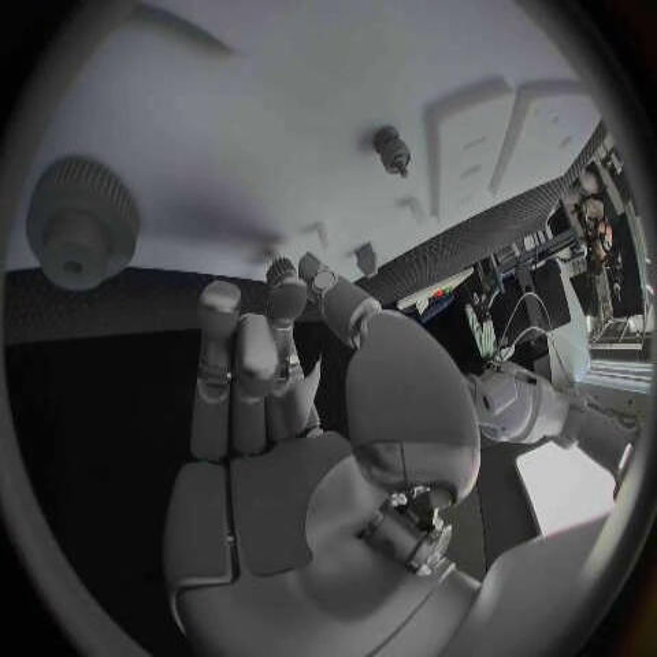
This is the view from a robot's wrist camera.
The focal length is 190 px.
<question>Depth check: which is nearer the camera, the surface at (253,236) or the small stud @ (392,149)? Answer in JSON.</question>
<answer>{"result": "small stud @ (392,149)"}</answer>
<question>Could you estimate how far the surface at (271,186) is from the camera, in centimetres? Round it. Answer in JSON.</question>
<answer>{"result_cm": 8}</answer>
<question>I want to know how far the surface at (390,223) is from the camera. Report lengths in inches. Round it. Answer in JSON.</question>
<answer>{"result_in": 6}</answer>
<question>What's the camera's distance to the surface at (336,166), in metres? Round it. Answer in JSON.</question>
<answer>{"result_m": 0.08}</answer>
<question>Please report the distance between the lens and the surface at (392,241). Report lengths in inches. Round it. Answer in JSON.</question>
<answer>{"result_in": 7}</answer>
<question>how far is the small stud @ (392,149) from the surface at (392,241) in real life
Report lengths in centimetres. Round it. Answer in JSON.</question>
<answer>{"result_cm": 13}</answer>
